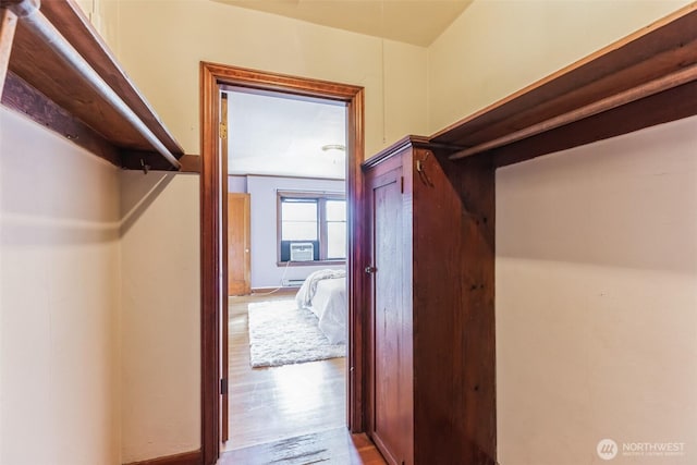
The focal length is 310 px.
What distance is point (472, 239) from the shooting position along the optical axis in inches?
60.4

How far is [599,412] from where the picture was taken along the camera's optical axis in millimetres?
1110

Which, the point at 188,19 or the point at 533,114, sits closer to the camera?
the point at 533,114

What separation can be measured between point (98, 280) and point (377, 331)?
4.61 feet

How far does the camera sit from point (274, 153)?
15.5 feet

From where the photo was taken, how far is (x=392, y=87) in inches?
81.7

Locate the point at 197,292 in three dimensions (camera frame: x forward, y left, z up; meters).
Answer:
(1.71, 0.84, -0.33)

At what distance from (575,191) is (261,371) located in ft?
9.03

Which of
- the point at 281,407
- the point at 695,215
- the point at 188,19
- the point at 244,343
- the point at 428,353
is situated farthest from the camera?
the point at 244,343

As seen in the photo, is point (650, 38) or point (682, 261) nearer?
point (650, 38)

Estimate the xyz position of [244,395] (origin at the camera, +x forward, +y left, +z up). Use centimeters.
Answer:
(243, 82, -129)

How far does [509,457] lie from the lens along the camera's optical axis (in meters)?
1.51

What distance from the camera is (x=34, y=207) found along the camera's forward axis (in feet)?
2.97

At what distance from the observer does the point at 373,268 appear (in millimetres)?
1863

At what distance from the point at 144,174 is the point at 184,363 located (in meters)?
1.04

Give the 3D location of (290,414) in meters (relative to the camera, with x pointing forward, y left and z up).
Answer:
(2.17, 0.41, -1.29)

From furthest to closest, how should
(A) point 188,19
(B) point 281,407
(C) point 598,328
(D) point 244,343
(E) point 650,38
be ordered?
(D) point 244,343 > (B) point 281,407 > (A) point 188,19 > (C) point 598,328 > (E) point 650,38

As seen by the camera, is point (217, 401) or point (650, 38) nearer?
point (650, 38)

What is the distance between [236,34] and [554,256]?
2.03 meters

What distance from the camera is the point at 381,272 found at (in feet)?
5.76

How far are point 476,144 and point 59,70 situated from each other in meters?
1.51

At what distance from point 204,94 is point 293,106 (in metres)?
1.33

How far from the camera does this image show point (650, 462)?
3.17 feet
